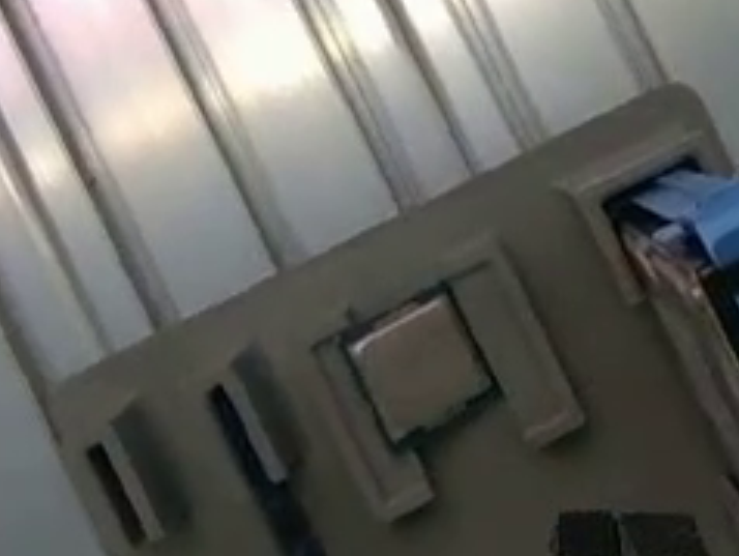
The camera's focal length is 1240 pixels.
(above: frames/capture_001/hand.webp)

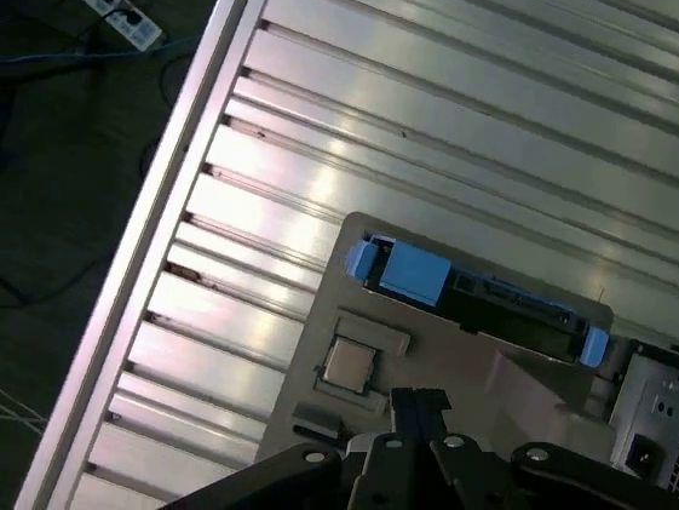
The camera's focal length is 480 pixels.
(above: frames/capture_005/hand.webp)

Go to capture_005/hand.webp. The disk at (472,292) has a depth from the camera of 211 mm.
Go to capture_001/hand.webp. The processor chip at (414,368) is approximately 33 mm in width.
